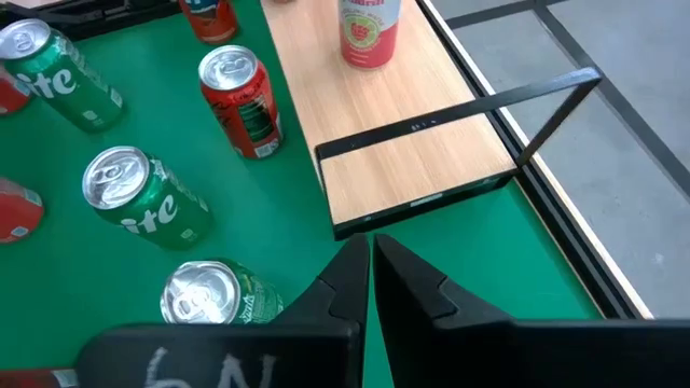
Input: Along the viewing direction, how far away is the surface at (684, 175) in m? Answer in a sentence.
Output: From the viewpoint of this photo, the surface at (684, 175) is 1.268 m away.
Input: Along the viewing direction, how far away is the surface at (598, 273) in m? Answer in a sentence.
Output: From the viewpoint of this photo, the surface at (598, 273) is 0.338 m away.
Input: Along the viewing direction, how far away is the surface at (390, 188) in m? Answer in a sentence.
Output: From the viewpoint of this photo, the surface at (390, 188) is 0.349 m away.
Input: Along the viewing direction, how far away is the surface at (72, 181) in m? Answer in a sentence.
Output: From the viewpoint of this photo, the surface at (72, 181) is 0.416 m away.
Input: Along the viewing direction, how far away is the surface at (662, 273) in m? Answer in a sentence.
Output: From the viewpoint of this photo, the surface at (662, 273) is 1.120 m away.
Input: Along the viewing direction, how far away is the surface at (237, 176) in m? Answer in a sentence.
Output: From the viewpoint of this photo, the surface at (237, 176) is 0.412 m away.
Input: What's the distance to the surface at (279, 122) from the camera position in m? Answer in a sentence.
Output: The surface at (279, 122) is at a depth of 0.399 m.
